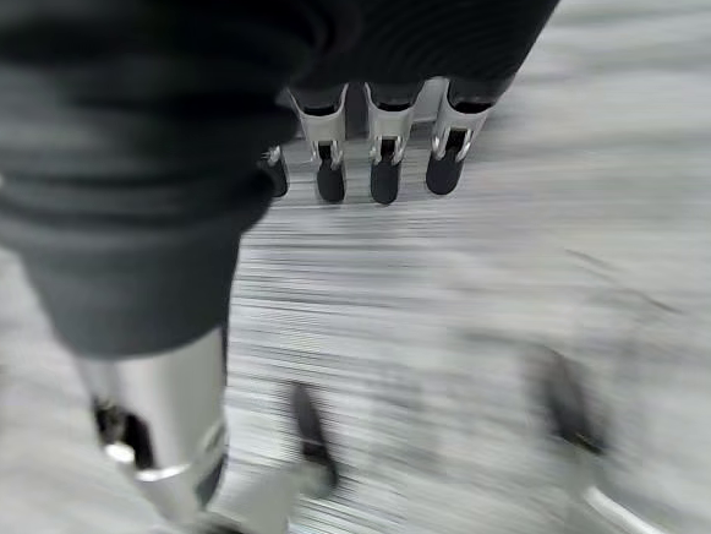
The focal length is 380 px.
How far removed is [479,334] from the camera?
61.8cm

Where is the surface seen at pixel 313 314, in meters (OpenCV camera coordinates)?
(-0.074, 0.084, 0.683)

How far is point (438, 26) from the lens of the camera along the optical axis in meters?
0.080

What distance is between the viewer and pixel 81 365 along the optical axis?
0.074m

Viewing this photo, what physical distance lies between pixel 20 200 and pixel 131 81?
0.024m

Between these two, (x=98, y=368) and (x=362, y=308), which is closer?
(x=98, y=368)

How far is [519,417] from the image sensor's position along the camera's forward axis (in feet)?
1.888

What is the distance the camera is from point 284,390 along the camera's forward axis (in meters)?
0.672

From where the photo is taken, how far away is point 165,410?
7.9cm

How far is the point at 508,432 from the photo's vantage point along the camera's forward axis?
1.887ft

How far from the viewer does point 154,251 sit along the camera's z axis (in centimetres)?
6.1

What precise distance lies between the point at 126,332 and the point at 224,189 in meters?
0.032

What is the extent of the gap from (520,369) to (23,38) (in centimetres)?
64.9

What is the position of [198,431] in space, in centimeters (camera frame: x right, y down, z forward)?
(-3.6, 3.8, 8.7)

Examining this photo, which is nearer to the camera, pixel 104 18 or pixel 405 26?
pixel 104 18

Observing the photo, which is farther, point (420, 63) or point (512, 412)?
point (512, 412)

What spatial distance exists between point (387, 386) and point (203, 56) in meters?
0.632

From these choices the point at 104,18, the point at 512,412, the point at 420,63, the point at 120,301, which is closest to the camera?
the point at 104,18

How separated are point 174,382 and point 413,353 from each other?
58.7 centimetres

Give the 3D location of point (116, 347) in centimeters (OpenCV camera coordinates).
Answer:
(-4.3, 1.5, 6.9)

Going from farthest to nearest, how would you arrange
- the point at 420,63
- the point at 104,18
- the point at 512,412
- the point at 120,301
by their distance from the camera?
the point at 512,412 → the point at 420,63 → the point at 120,301 → the point at 104,18

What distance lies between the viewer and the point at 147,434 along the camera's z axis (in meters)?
0.080

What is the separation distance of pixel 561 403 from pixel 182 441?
604mm
